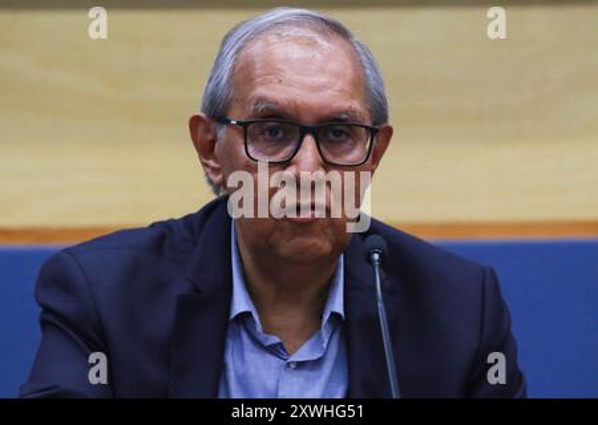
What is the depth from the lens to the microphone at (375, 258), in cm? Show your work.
Opposite edges: (376, 234), (393, 398)
Actual span parallel to the image plane ≈ 13.7 cm
Apparent span = √((393 - 376)² + (398 - 234)²) = 165 px
Focal length ≈ 4290 px
Distance from the camera = focal length × actual span / apparent span = 4290 × 13.7 / 165 = 356.2 cm
